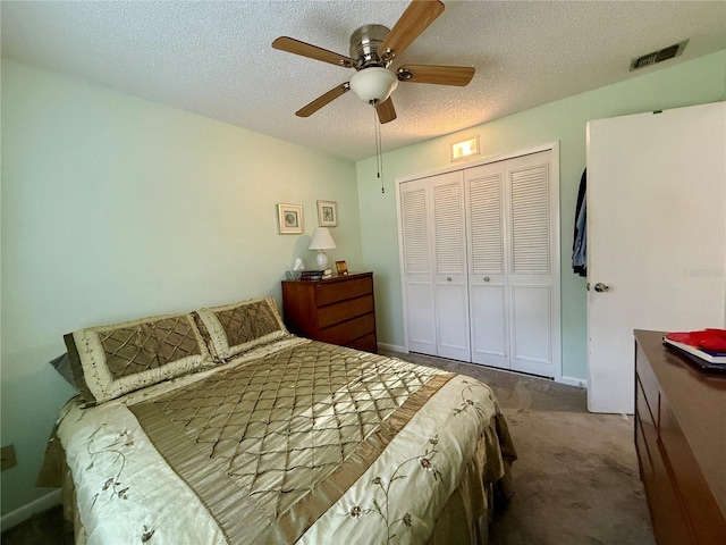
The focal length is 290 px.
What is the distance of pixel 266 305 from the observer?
2.31m

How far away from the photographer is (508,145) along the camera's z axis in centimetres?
263

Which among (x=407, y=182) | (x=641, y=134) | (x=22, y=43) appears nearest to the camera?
(x=22, y=43)

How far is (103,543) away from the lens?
0.75 m

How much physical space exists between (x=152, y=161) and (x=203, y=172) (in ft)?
1.09

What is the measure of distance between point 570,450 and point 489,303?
4.51ft

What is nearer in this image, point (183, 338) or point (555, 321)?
point (183, 338)

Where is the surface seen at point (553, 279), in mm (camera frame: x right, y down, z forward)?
(1648, 64, 2512)

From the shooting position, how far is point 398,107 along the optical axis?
2299mm

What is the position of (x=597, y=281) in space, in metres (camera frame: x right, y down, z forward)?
(1.62, 0.06, 2.01)

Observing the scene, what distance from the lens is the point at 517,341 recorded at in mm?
2760

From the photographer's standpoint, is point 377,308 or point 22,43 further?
point 377,308

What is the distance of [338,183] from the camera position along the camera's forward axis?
11.2 feet

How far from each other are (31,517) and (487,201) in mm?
3738

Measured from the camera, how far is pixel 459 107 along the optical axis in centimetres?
235

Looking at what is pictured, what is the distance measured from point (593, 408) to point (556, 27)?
7.91 feet

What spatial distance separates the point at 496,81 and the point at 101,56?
93.3 inches

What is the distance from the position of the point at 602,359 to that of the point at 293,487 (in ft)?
7.37

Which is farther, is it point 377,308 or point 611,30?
point 377,308

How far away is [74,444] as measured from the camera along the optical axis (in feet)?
3.80

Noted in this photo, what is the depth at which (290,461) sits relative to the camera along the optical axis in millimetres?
946

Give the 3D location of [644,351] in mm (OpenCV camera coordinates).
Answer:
(1077, 301, 1106)

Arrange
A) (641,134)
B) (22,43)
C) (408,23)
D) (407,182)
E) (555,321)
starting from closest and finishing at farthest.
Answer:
(408,23), (22,43), (641,134), (555,321), (407,182)
